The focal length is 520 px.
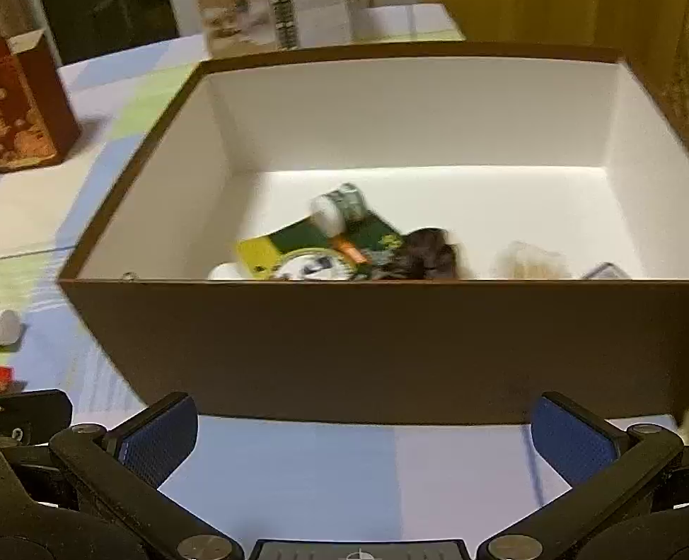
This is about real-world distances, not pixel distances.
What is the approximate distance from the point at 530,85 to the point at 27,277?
0.470 meters

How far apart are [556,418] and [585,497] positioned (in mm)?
53

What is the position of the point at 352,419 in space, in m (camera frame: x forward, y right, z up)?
(0.299, 0.004, -0.081)

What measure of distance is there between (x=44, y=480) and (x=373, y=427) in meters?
0.240

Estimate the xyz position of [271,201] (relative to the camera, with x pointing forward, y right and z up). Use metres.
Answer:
(0.452, -0.063, 0.067)

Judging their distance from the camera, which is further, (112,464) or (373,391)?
(373,391)

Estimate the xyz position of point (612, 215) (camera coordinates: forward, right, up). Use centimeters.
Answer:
(39.3, 21.9, 5.2)

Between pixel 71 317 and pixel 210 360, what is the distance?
0.635 ft

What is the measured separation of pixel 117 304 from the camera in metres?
0.241

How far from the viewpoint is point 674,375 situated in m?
0.242

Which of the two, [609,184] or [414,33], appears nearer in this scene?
[609,184]

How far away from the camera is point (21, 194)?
20.58 inches

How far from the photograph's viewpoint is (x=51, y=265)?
0.436 metres

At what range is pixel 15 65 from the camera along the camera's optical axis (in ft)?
1.481

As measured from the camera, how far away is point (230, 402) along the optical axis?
29.9 centimetres

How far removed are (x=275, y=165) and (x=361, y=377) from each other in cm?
27.1

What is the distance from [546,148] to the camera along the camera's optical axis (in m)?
0.426

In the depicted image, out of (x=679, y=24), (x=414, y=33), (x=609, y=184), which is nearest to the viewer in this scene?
(x=609, y=184)

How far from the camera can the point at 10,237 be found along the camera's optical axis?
0.474 meters

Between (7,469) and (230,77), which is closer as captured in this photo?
(7,469)

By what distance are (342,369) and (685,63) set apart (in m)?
0.820

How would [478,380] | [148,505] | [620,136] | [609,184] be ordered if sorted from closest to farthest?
[148,505], [478,380], [620,136], [609,184]

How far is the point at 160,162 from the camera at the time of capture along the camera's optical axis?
345mm
